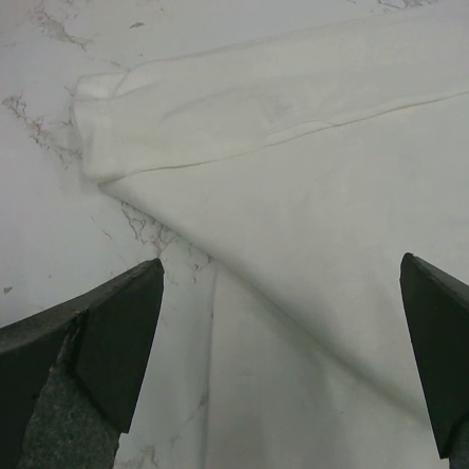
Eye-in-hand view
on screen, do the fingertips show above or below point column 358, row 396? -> above
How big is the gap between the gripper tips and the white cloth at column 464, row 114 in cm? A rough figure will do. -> 21
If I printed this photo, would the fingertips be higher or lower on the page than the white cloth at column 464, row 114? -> lower
